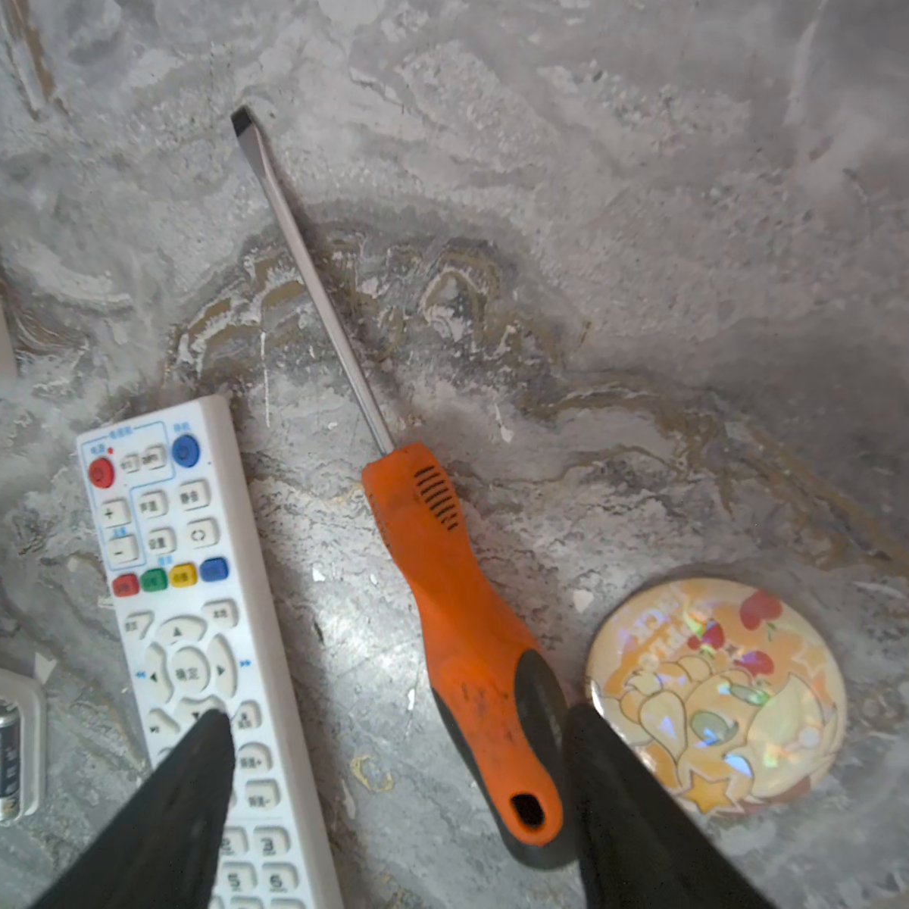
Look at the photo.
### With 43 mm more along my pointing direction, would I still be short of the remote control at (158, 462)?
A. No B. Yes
B. Yes

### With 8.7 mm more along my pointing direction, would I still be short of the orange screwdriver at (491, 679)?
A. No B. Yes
B. Yes

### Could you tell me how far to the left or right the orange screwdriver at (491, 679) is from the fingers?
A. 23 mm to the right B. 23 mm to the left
A. 23 mm to the right

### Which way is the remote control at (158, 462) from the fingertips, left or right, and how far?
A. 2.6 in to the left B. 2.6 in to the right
A. 2.6 in to the left

